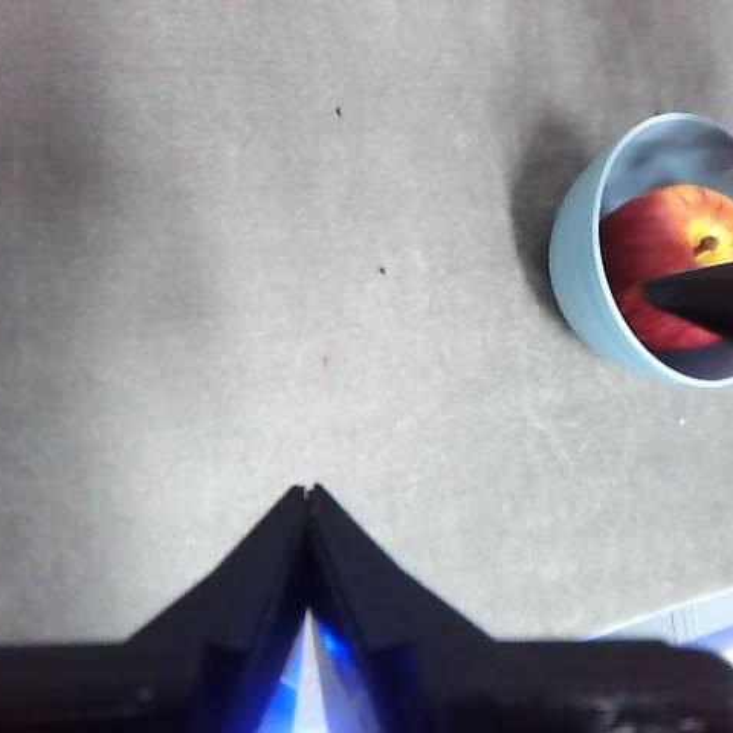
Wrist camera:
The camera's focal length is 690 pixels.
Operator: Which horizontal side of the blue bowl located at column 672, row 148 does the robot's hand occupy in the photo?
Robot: Left.
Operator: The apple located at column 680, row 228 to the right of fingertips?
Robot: Yes.
